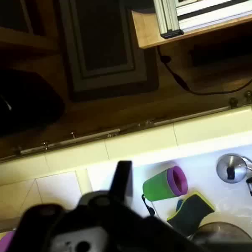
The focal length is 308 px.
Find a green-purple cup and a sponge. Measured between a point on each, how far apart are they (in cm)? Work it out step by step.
Green-purple cup: pixel (166, 184), depth ≈ 75.2 cm
Sponge: pixel (190, 213), depth ≈ 81.0 cm
Difference in the image plane ≈ 11.0 cm
Depth difference = 81.0 − 75.2 = 5.8 cm
Straight-line distance = √(difference in the image plane² + depth difference²) = √(11.0² + 5.8²) = 12.4 cm
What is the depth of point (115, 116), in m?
1.604
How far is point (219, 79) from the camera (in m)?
1.418
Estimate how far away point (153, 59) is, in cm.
149.0
